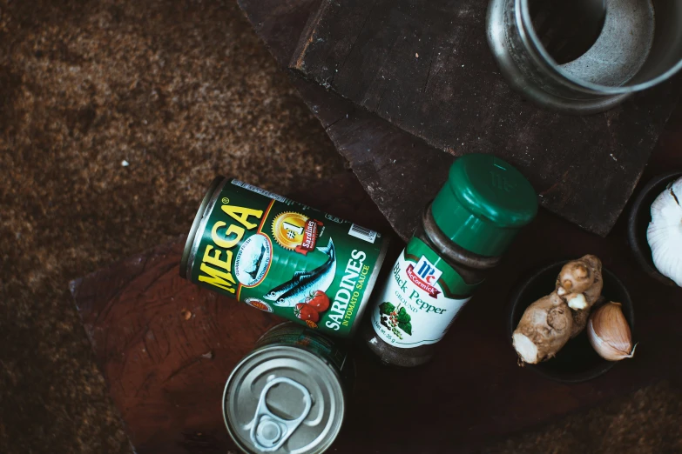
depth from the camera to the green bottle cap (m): 0.286
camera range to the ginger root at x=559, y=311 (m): 0.320
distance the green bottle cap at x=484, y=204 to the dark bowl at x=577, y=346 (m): 0.113
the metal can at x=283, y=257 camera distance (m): 0.322
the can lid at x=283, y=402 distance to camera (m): 0.318
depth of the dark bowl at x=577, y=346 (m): 0.353
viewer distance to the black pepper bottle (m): 0.308
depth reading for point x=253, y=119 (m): 0.391
